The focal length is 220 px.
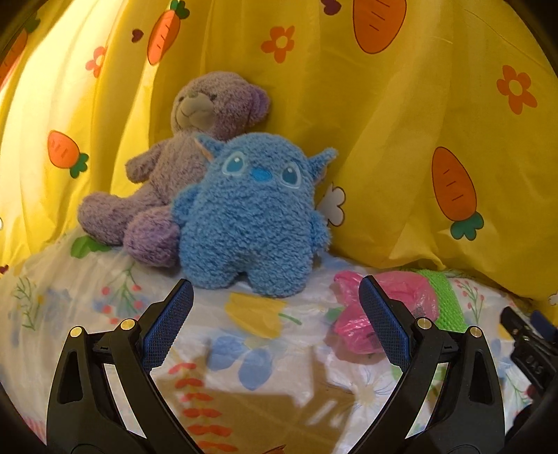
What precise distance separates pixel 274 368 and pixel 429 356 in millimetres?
166

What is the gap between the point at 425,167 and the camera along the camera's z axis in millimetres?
179

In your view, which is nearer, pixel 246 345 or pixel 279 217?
pixel 246 345

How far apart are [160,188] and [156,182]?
0.02 meters

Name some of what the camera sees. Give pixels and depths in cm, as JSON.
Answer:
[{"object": "blue plush toy", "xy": [251, 213], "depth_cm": 22.3}, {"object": "purple teddy bear", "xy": [174, 164], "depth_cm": 32.8}, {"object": "pink bag", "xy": [408, 293], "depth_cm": 15.4}, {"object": "green sleeve", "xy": [446, 300], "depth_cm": 21.0}]

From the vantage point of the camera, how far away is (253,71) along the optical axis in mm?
339

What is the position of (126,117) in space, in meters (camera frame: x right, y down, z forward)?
(-0.320, -0.223, 0.328)

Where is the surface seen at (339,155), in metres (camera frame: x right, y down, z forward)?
(0.086, -0.091, 0.272)

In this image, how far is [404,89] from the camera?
0.517 feet

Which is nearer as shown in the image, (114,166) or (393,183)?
(393,183)

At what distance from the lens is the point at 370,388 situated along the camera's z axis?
149 mm

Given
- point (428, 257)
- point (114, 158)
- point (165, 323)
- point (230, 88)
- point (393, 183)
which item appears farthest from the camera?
point (114, 158)

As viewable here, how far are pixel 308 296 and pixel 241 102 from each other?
325 mm

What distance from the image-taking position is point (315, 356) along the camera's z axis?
0.18 metres

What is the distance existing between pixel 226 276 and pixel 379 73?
0.34m

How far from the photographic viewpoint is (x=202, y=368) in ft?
0.52

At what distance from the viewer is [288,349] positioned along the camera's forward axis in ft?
0.62

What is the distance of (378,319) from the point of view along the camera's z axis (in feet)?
0.28
